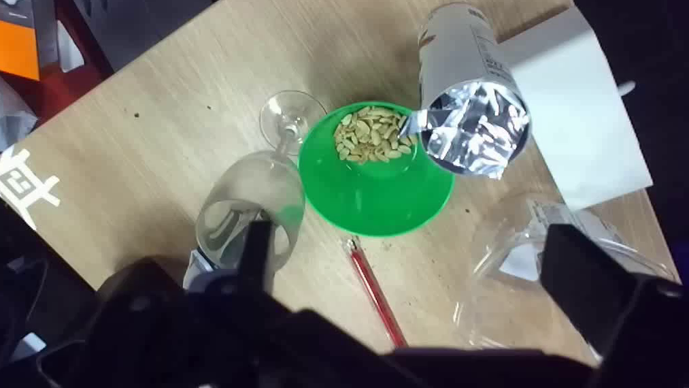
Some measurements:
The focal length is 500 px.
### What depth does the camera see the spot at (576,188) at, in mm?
Approximately 497 millimeters.

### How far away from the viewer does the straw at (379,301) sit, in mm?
Approximately 693 millimeters.

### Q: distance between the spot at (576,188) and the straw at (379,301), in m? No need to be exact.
Approximately 0.31 meters.

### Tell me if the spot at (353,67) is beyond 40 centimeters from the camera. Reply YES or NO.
YES.

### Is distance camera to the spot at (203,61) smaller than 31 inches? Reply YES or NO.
YES.

